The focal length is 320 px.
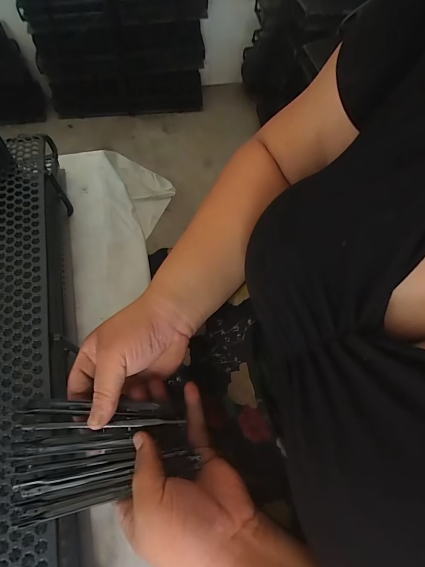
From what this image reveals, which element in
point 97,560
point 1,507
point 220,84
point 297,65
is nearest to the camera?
point 1,507

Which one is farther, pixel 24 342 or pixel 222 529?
pixel 24 342

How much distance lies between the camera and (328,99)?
252mm

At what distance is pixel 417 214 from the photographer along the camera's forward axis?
0.16 meters

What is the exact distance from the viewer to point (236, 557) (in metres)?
0.20

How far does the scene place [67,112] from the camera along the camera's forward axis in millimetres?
1243

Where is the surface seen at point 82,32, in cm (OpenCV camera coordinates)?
(-42.0, -80.0, 102.0)

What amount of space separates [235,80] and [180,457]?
1.59m

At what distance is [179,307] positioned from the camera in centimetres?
27.3

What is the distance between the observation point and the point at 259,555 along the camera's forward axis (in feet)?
0.65

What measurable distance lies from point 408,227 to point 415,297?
0.125 feet

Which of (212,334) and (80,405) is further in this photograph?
(212,334)

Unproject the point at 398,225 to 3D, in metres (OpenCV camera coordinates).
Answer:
(0.094, -0.029, 0.168)

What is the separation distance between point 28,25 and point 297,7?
0.87m

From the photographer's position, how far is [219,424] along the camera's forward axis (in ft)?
0.94

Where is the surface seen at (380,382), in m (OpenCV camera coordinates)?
(0.084, 0.050, 0.161)

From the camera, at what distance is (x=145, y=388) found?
0.915ft

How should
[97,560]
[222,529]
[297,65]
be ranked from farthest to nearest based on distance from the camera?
[297,65]
[97,560]
[222,529]

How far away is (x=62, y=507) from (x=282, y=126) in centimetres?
37.4

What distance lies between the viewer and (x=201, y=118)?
1307 mm

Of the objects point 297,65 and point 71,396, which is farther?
point 297,65

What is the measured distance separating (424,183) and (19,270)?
342mm
